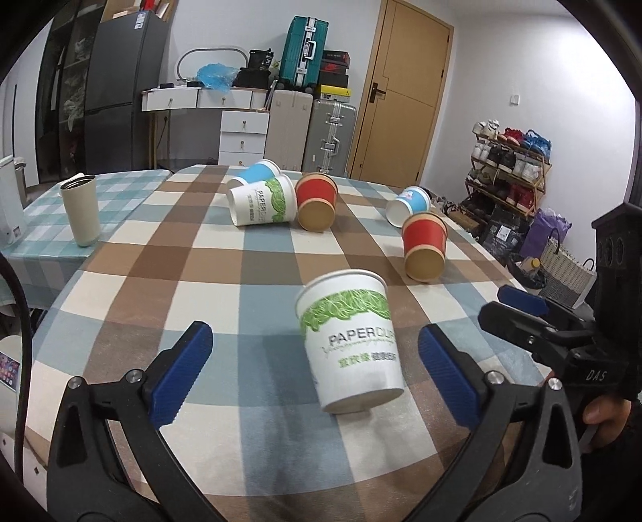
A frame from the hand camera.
Question: More than 0.4 m between the camera and the checked tablecloth near column 209, row 257?
Answer: no

Question: Report the depth value at pixel column 275, row 79. No need to be exact.
Answer: 1.5 m

Question: Pick the nearer of pixel column 336, row 427 and pixel column 482, row 83.
Answer: pixel column 336, row 427

